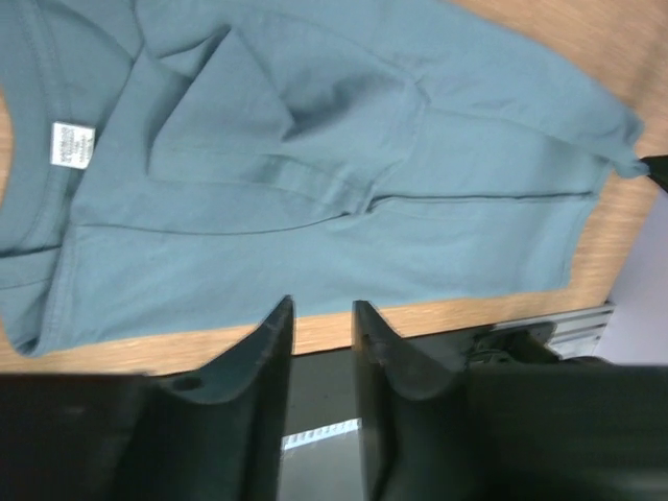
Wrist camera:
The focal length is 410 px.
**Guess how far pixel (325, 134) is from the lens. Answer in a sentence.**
Pixel (325, 134) lies at roughly 32.2 centimetres from the camera.

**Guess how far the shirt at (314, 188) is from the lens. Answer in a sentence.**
The shirt at (314, 188) lies at roughly 34.3 centimetres from the camera.

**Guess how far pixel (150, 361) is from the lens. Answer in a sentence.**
Pixel (150, 361) lies at roughly 33.4 centimetres from the camera.

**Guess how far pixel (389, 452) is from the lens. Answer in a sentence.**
Pixel (389, 452) lies at roughly 6.8 centimetres from the camera.

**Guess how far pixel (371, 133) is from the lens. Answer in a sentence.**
Pixel (371, 133) lies at roughly 33.9 centimetres from the camera.

